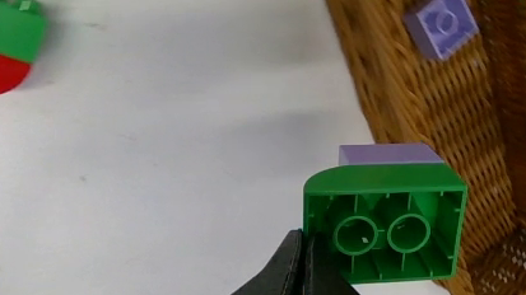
Prompt: Is the green lego near (x=392, y=219) under 0.1 m across?
Response: Yes

Prompt: Does the green lego near (x=392, y=219) have to move farther from or closer to the camera to get to the purple brick near (x=440, y=23)?
Response: Farther

Prompt: In the frame, which way do you look from the green lego near (x=392, y=219) to find the purple brick near (x=440, y=23): down or up?
Response: Up

